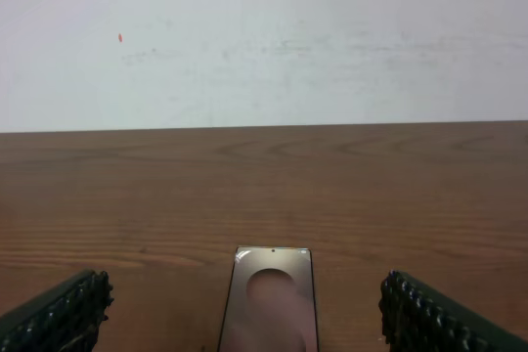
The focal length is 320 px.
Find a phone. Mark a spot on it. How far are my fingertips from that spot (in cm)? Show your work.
Where the fingertips would meet: pixel (243, 288), depth ~ 9.5 cm
Phone: pixel (270, 321), depth ~ 26.3 cm
Ahead = object depth - fingertip depth = 26.3 - 9.5 = 16.8 cm
Right of the fingertips ~ 2.1 cm
Down from the fingertips ~ 8.6 cm
Total distance = sqrt(ahead**2 + right**2 + down**2) = sqrt(16.8**2 + 2.1**2 + 8.6**2) = 19.0 cm
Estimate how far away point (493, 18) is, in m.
0.529
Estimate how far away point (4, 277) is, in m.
0.308
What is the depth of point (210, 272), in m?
0.308
